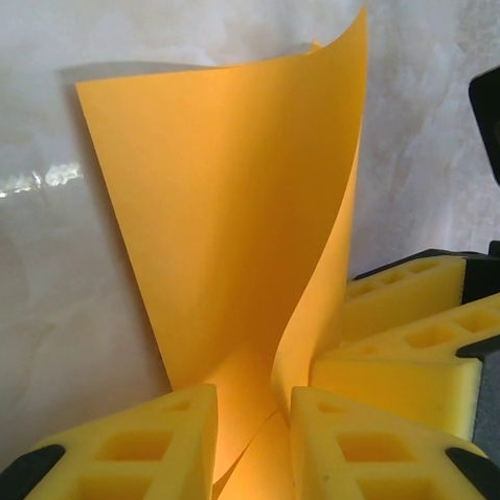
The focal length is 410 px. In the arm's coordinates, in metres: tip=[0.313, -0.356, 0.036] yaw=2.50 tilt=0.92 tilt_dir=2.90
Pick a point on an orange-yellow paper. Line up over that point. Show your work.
Orange-yellow paper: pixel (227, 162)
Spot straight below the gripper: (205, 384)
Gap right in the picture ≈ 0.009 m
Gap up in the picture ≈ 0.055 m
Picture right, in the arm's axes = (cos(yaw), sin(yaw)) = (cos(2.50), sin(2.50)) = (-0.801, 0.598)
Picture up, in the arm's axes = (-sin(yaw), cos(yaw)) = (-0.598, -0.801)
Move = gap right * picture right + gap up * picture up = 0.009 * (-0.801, 0.598) + 0.055 * (-0.598, -0.801) = (-0.040, -0.039) m
Target = tip + move = (0.313, -0.356) + (-0.040, -0.039) = (0.273, -0.395) m
Distance to move = sqrt((-0.040)^2 + (-0.039)^2) = 0.056 m
Lined up already (within 0.02 m)? 0.056 >= 0.02, so no
